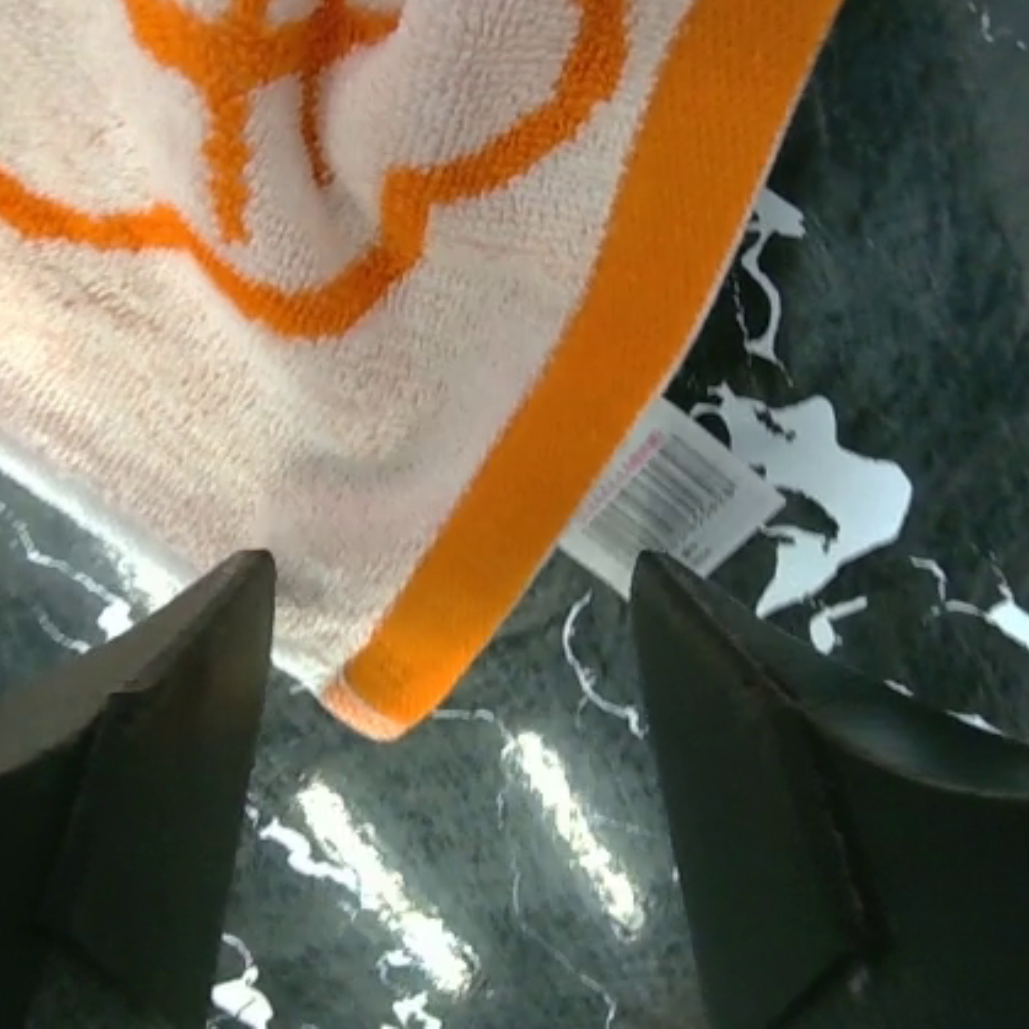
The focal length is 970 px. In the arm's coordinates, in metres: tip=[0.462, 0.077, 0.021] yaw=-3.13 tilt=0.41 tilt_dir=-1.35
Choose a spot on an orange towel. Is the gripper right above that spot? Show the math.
Orange towel: at (283, 173)
Going straight down, the gripper lands at: (450, 575)
Gap right in the image ≈ -0.018 m
Gap up in the image ≈ 0.062 m
Image right, in the arm's axes = (cos(yaw), sin(yaw)) = (cos(-3.13), sin(-3.13)) = (-1.000, -0.012)
Image up, in the arm's axes = (-sin(yaw), cos(yaw)) = (0.012, -1.000)
Move = gap right · image right + gap up · image up = -0.018 · (-1.000, -0.012) + 0.062 · (0.012, -1.000) = (0.019, -0.062) m
New position = tip + move = (0.462, 0.077) + (0.019, -0.062) = (0.481, 0.015) m
Length of the move = √(0.019² + (-0.062)²) = 0.065 m
Lined up (within 0.02 m)? 0.065 ≥ 0.02, so no
